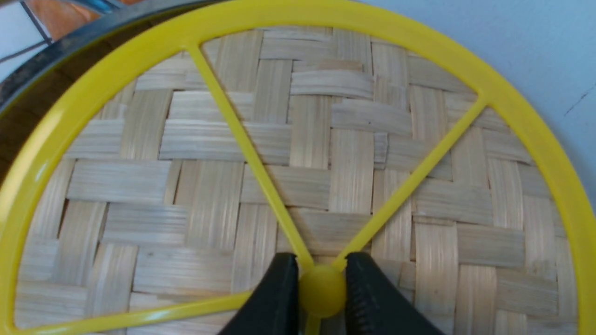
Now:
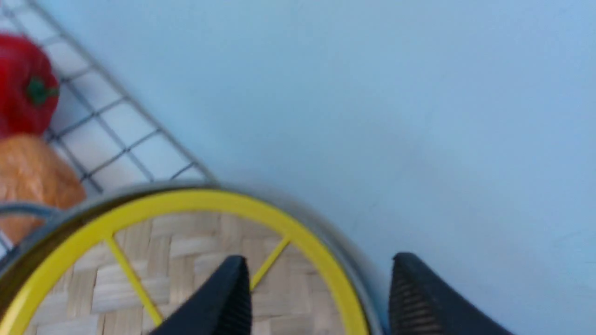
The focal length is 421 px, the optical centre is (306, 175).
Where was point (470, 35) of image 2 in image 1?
out of view
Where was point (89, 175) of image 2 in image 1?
out of view
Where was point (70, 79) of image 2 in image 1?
out of view
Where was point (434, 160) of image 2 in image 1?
out of view
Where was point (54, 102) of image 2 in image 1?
out of view
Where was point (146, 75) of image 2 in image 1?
out of view
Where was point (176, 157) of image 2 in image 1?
out of view
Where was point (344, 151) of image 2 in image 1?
out of view
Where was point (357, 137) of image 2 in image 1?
out of view
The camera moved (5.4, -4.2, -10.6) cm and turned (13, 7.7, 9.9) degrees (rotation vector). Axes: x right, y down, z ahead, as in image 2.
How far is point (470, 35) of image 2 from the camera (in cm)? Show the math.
Match in image 1: out of view, so can't triangulate
Depth by eye ≈ 18.4 cm
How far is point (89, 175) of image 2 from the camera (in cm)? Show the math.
Match in image 1: out of view, so can't triangulate
Depth by eye ≈ 37.2 cm
